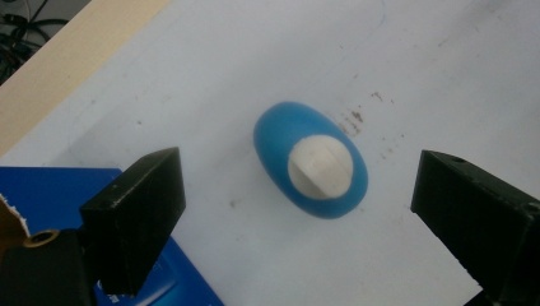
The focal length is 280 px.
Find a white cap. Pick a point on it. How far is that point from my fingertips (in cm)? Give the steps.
Where the fingertips would meet: at (293, 171), depth: about 11.4 cm
White cap: at (320, 165), depth: about 13.0 cm
Ahead = object depth - fingertip depth = 13.0 - 11.4 = 1.6 cm
Right of the fingertips: about 1.4 cm
Down from the fingertips: about -0.2 cm
Distance = sqrt(ahead^2 + right^2 + down^2) = sqrt(1.6^2 + 1.4^2 + (-0.2)^2) = 2.1 cm
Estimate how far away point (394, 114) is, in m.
0.320
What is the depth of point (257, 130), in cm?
17.9
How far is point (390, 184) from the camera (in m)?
0.318
